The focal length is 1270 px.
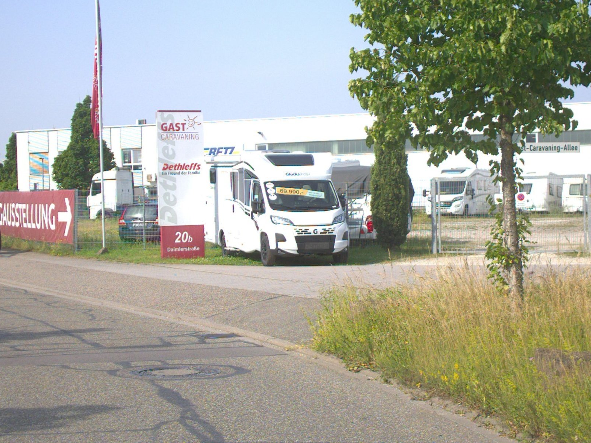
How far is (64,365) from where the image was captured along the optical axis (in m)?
12.7

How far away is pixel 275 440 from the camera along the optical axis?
8384mm

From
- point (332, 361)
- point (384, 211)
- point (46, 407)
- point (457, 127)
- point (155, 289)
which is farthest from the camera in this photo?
point (384, 211)

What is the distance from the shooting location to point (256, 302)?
20174 millimetres

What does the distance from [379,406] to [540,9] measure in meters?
3.66

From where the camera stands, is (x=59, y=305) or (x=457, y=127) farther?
(x=59, y=305)

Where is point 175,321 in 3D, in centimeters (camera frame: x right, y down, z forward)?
(-172, 142, 1812)

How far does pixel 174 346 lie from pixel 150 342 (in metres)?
0.59

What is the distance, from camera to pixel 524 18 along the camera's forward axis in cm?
1046

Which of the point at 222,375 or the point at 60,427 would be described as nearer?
the point at 60,427

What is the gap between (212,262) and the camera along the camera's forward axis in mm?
31824

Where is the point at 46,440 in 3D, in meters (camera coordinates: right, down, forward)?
(-1.67, 1.46, 8.49)

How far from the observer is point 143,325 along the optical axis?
17.4 metres

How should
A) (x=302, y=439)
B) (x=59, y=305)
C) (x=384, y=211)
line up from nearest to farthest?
(x=302, y=439), (x=59, y=305), (x=384, y=211)

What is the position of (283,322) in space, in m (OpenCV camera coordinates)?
(-0.16, 1.34, 16.87)

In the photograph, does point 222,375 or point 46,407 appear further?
point 222,375

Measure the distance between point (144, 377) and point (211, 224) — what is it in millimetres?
22347

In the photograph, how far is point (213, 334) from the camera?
1612 centimetres

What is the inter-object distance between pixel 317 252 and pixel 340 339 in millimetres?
16764

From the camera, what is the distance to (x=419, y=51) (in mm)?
12494

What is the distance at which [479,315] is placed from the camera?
394 inches

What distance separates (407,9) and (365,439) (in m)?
4.65

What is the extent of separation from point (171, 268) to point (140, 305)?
30.5 ft
